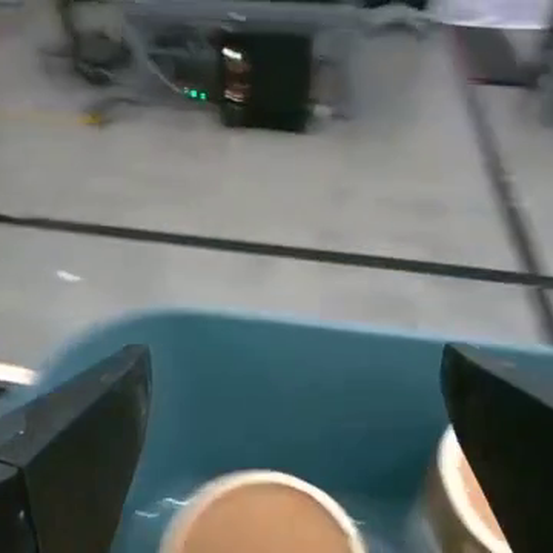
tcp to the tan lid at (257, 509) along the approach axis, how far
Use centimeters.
2.5 centimeters
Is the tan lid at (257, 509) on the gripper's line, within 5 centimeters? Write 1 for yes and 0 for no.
0
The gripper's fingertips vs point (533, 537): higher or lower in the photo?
higher
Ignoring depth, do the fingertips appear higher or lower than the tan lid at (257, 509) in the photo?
higher
